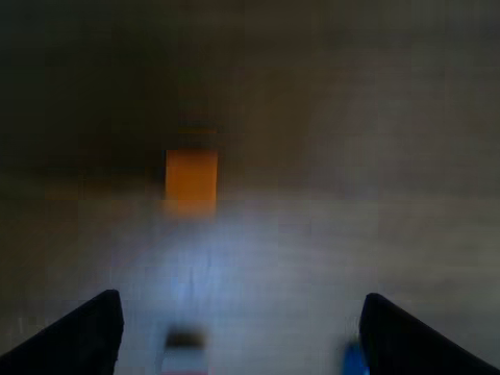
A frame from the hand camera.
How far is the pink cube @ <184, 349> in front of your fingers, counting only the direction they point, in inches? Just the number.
2.7
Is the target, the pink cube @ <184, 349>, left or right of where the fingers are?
left
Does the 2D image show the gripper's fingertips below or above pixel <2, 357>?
above
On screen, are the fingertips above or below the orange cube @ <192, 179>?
below
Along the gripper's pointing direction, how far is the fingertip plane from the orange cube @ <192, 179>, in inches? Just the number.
3.4
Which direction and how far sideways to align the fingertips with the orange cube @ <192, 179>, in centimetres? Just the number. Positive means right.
-2.9
